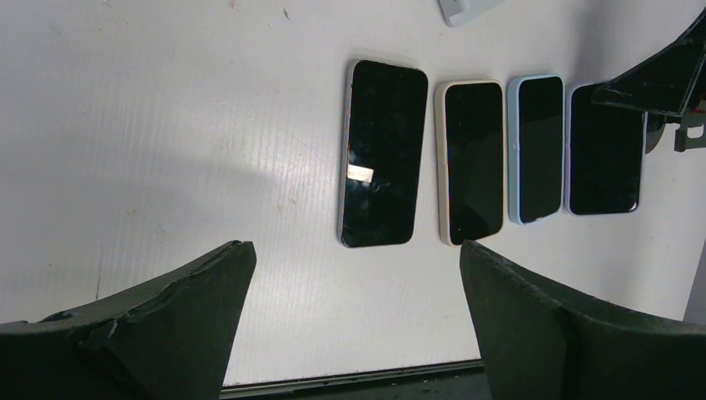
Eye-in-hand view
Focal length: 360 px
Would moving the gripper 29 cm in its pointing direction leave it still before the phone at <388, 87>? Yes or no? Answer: no
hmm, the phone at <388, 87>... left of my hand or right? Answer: right
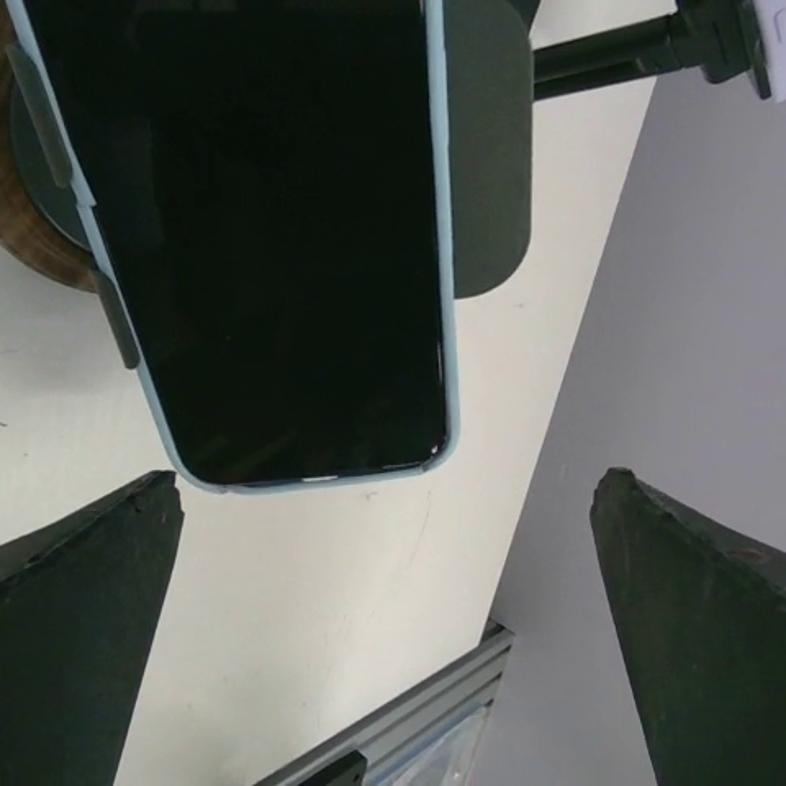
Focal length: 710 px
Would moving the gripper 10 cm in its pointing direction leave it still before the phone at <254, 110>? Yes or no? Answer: no
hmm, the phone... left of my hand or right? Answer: left
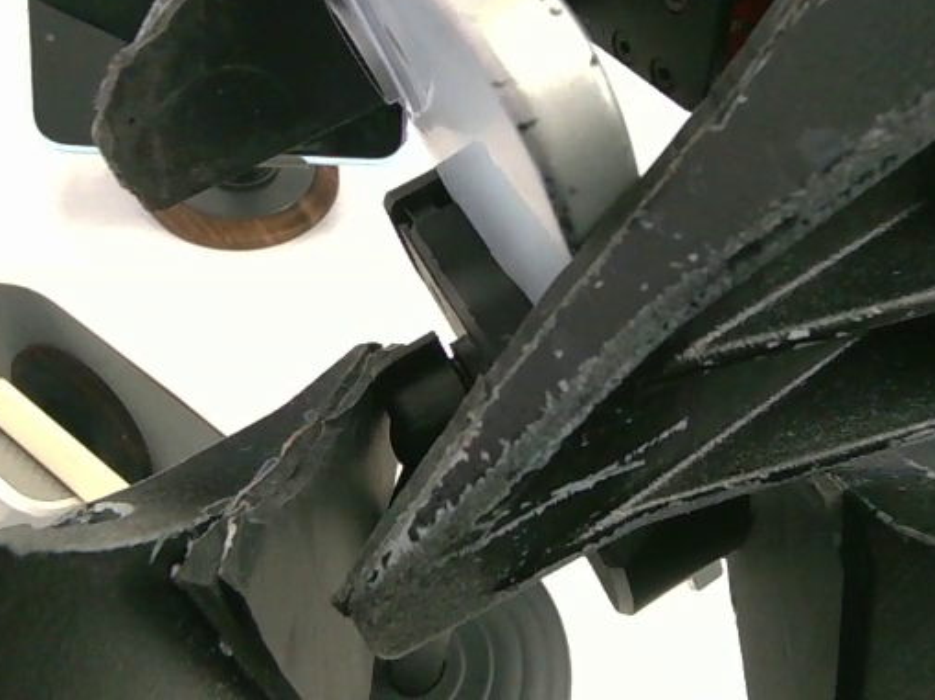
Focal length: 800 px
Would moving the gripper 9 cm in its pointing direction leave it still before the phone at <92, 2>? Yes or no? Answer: yes
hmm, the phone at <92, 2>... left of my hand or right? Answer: left
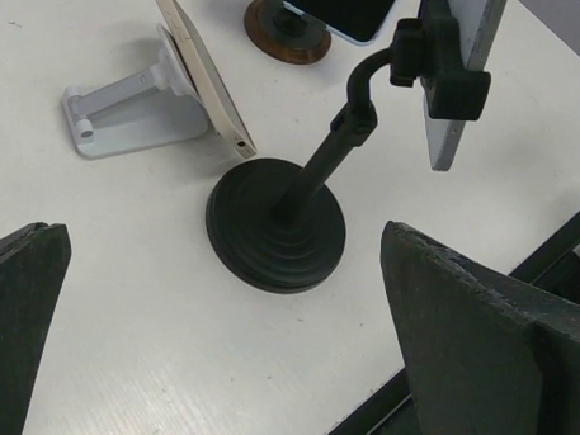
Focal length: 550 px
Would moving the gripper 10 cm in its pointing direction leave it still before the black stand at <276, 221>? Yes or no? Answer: yes
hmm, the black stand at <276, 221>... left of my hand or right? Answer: right
